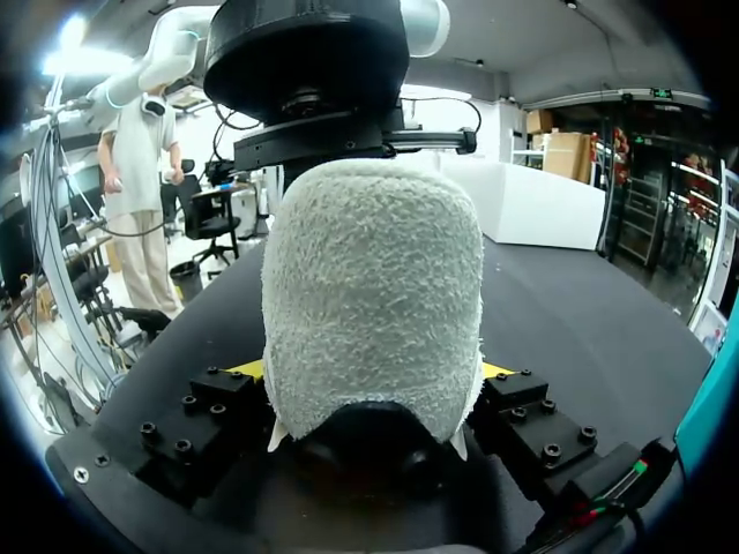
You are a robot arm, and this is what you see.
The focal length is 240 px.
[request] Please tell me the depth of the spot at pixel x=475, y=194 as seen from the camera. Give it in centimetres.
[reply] 46cm
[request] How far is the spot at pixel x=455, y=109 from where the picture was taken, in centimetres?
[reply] 364cm
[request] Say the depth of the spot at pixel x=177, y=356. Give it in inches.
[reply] 5in
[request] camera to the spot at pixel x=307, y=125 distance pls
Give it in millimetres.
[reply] 101mm
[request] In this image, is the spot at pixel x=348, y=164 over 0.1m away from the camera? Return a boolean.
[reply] false
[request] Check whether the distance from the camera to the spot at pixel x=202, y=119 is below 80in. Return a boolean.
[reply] false
